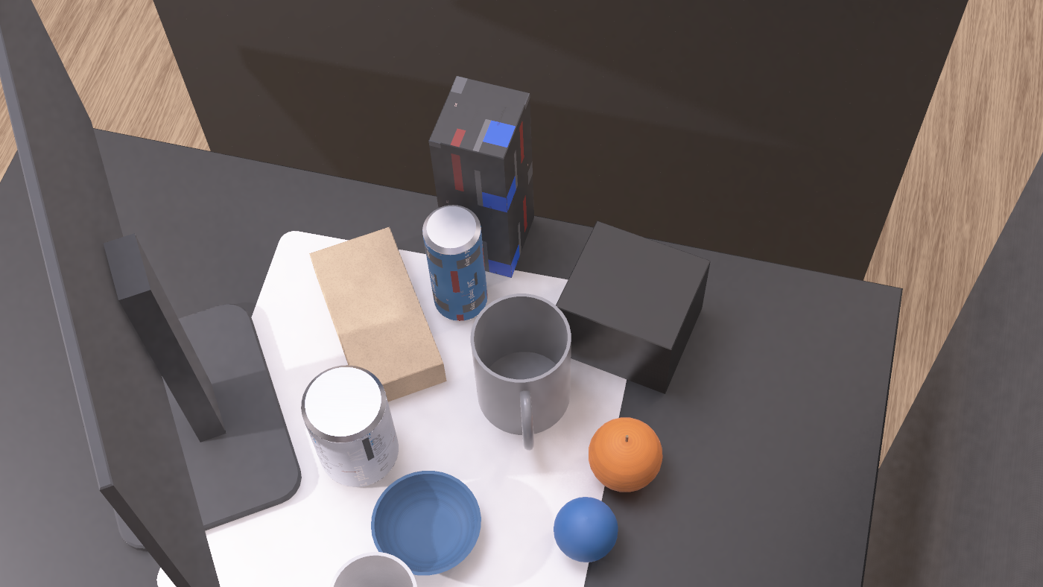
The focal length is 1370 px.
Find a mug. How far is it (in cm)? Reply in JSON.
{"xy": [522, 352], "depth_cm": 132.4}
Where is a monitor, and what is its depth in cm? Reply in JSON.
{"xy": [140, 339], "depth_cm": 111.1}
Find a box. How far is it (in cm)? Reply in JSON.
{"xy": [487, 165], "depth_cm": 120.9}
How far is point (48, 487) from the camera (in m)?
1.274
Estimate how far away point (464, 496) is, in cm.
123.6
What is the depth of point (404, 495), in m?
1.246
